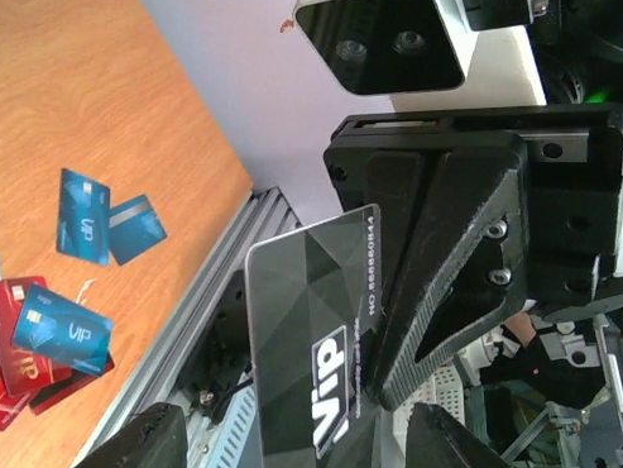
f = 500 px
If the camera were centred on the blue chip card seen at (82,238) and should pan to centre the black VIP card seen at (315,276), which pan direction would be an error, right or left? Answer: left
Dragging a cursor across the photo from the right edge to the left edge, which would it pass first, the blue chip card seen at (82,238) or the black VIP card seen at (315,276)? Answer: the black VIP card
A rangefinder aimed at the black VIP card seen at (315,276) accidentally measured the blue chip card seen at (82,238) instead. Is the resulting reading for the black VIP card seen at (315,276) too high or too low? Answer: too high
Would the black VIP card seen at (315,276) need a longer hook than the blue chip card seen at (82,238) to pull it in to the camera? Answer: no
